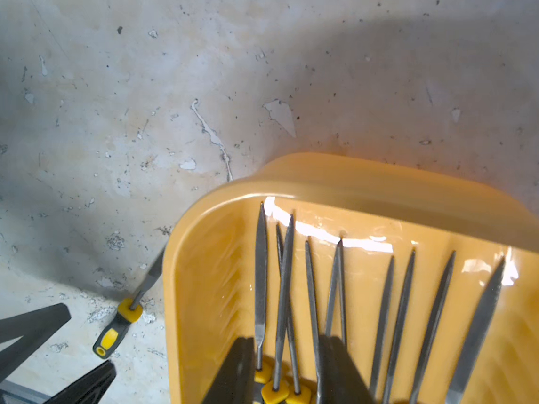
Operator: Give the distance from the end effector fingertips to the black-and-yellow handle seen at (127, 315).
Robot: Approximately 180 mm.
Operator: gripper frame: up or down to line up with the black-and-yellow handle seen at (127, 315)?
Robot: Down.
